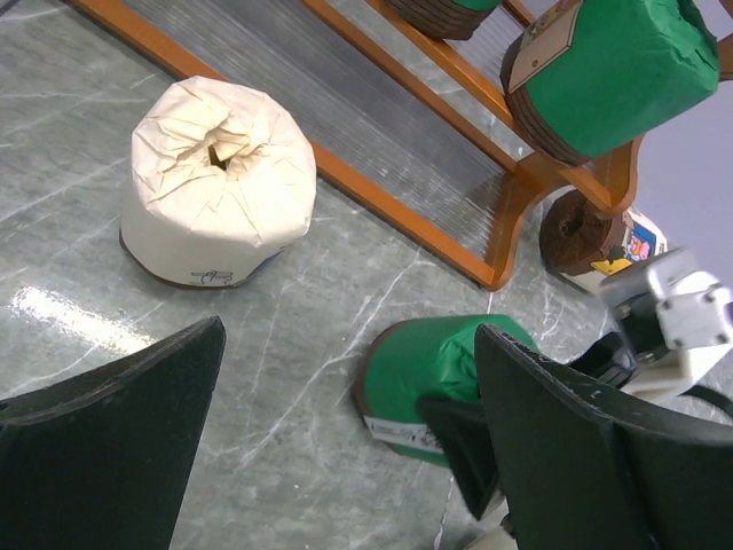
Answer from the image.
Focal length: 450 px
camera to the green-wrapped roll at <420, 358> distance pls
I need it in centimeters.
Roughly 30.3 centimeters.

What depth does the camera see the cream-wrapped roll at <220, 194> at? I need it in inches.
Roughly 10.2 inches.

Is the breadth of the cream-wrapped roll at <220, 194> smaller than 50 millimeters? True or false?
False.

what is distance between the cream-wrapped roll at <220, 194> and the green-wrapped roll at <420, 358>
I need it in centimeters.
Roughly 16.5 centimeters.

